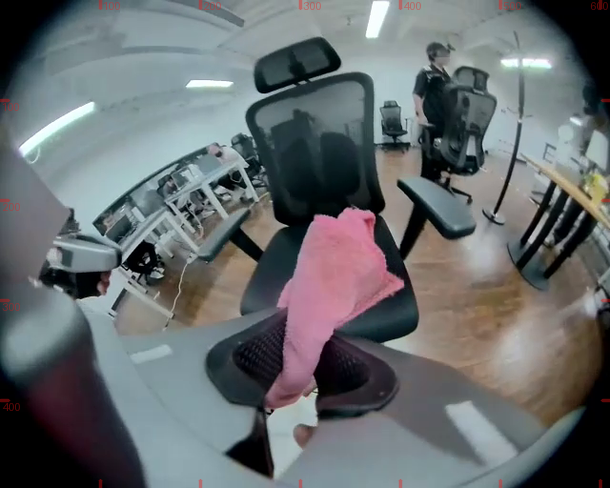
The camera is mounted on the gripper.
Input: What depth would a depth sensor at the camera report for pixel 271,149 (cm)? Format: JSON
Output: {"estimate_cm": 48.2}
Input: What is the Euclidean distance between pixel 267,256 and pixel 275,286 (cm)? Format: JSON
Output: {"estimate_cm": 14.6}
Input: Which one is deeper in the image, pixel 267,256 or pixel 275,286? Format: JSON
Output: {"estimate": "pixel 267,256"}
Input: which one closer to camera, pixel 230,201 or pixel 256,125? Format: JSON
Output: {"estimate": "pixel 256,125"}
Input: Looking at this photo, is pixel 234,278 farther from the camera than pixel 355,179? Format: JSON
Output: {"estimate": true}
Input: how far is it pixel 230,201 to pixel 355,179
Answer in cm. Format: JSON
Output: {"estimate_cm": 289.7}
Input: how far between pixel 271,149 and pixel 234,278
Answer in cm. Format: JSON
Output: {"estimate_cm": 109.1}
